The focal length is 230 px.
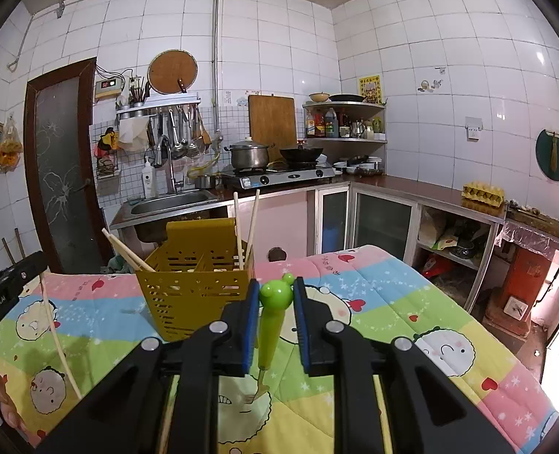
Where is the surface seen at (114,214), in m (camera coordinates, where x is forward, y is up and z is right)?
(1.292, 0.085, -1.165)

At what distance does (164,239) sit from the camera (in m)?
1.08

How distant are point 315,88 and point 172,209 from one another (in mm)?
1735

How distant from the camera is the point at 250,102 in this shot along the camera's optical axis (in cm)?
157.3

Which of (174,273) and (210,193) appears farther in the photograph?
(210,193)

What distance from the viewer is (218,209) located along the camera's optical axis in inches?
46.65

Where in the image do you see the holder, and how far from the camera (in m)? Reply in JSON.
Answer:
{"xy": [193, 296], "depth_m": 0.257}

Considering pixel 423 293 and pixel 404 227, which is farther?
pixel 404 227

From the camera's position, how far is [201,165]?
1.51 meters

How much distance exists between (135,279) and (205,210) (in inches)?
31.03

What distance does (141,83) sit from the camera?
3.618ft

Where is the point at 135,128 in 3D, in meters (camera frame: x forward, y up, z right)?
(1.094, 0.612, -0.887)

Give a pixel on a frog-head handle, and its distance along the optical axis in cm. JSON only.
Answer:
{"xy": [272, 314], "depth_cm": 10.7}

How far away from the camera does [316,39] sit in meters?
1.70

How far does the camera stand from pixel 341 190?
1.55 metres

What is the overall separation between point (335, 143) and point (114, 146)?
1848 mm

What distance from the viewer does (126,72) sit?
3.325 ft

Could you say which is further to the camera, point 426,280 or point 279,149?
point 279,149

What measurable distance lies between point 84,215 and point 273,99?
5.710 feet
